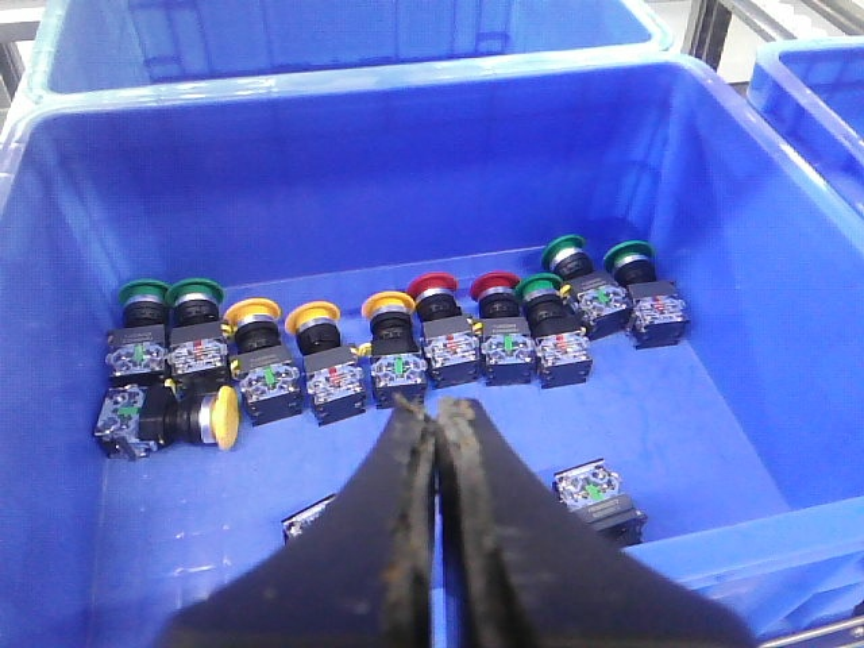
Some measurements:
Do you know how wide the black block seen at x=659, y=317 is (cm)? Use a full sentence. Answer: The true width of the black block seen at x=659, y=317 is 3.5 centimeters.
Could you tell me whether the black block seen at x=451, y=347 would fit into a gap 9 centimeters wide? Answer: Yes.
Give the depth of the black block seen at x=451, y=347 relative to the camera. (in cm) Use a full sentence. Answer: The z-distance from the camera to the black block seen at x=451, y=347 is 44.2 centimeters.
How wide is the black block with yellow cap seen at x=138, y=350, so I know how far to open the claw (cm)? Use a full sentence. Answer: The black block with yellow cap seen at x=138, y=350 has a width of 3.5 centimeters.
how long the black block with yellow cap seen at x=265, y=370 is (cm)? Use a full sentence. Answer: The true length of the black block with yellow cap seen at x=265, y=370, not its pixel size, is 8.3 centimeters.
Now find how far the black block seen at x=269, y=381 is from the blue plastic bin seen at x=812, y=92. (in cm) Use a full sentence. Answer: The distance separating the blue plastic bin seen at x=812, y=92 and the black block seen at x=269, y=381 is roughly 38.4 centimeters.
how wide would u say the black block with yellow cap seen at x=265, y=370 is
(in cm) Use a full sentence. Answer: For the black block with yellow cap seen at x=265, y=370, the width is 3.7 centimeters.
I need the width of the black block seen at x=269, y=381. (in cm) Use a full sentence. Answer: The width across the black block seen at x=269, y=381 works out to 3.5 centimeters.
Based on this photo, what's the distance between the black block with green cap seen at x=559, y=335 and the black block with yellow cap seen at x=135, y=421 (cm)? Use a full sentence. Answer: As the crow flies, the black block with green cap seen at x=559, y=335 to the black block with yellow cap seen at x=135, y=421 is 27.0 centimeters.
